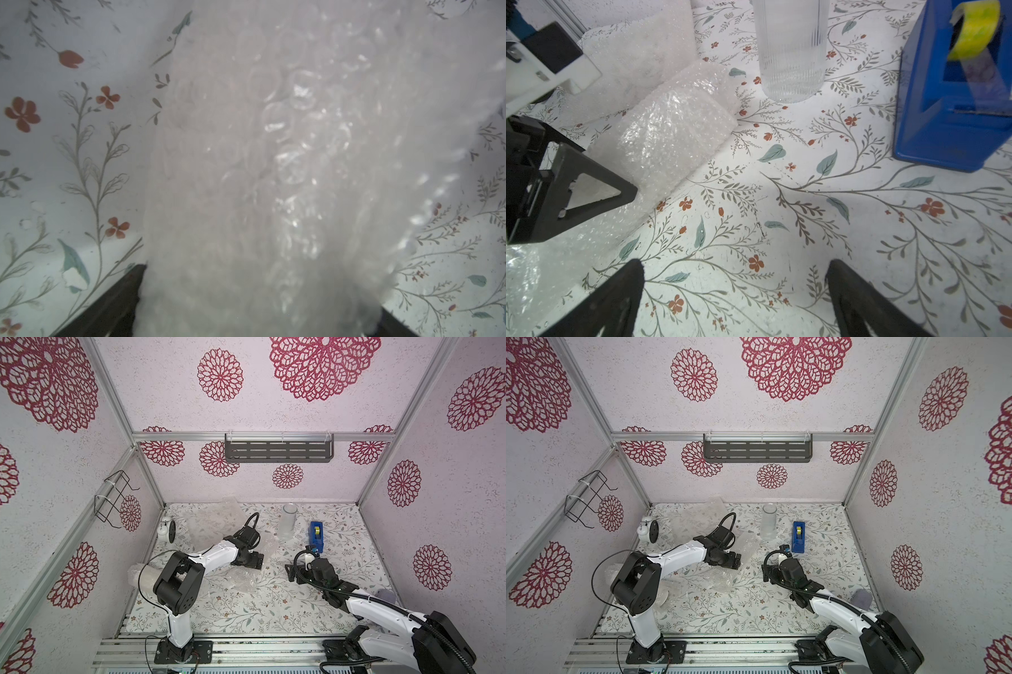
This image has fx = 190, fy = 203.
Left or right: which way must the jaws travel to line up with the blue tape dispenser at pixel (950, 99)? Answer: My answer: right.
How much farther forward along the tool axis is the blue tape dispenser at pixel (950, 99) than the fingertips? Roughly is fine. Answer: 0.08 m from the fingertips.
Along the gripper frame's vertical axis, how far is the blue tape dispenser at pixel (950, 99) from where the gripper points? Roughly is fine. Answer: The blue tape dispenser at pixel (950, 99) is 0.06 m up.
